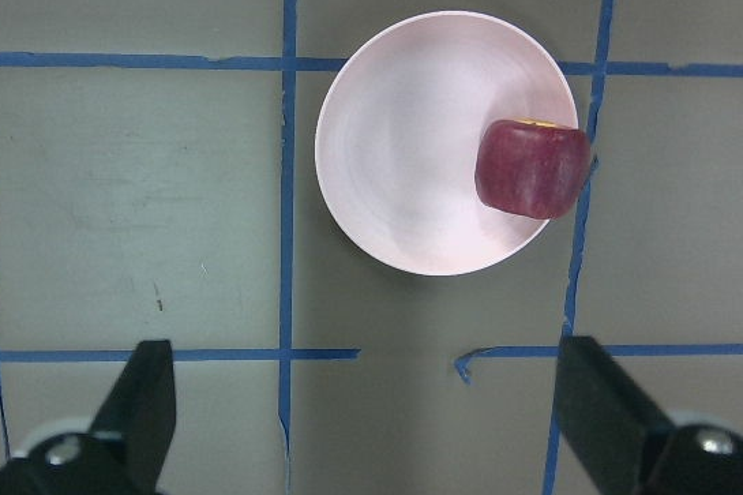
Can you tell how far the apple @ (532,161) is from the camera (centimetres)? 42.8 cm.
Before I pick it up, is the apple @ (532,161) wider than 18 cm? No.
